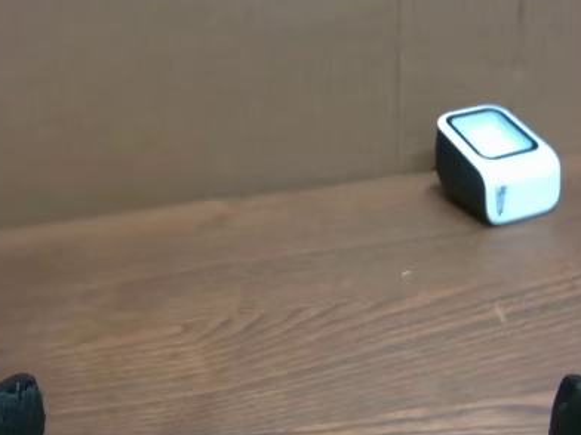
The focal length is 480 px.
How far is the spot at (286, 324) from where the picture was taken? 39.1cm
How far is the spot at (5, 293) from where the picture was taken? 48.5cm
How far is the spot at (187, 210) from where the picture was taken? 61.4cm
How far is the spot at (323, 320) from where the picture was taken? 39.0cm
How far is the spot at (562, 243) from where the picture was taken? 45.1cm
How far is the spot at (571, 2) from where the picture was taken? 56.6cm
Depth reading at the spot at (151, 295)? 45.2cm
